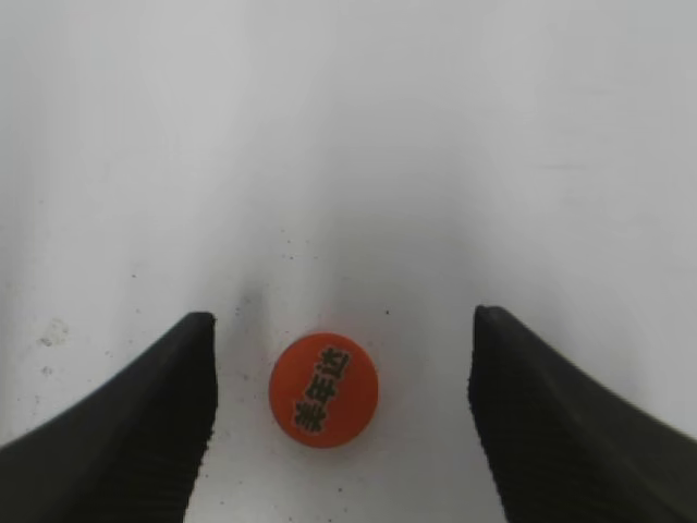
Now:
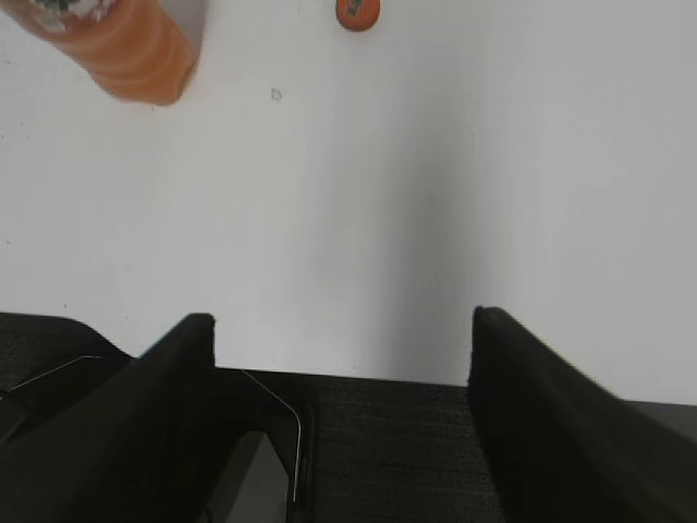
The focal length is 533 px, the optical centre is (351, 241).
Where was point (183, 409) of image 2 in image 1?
on the gripper
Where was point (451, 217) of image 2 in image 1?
out of view
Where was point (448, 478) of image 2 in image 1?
out of view
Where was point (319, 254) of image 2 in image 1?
out of view
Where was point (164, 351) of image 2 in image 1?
on the gripper
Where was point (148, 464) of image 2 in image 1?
on the gripper
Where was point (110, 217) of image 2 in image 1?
out of view
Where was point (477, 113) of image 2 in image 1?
out of view
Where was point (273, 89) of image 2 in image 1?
out of view
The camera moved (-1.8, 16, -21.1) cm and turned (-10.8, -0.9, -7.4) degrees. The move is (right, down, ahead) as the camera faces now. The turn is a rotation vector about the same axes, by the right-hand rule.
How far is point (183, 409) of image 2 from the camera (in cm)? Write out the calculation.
Match in image 1: it moves with the camera, so can't triangulate
Estimated depth ~ 9.7 cm
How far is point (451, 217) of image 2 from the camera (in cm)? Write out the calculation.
Match in image 1: out of view, so can't triangulate
Estimated depth ~ 35.2 cm
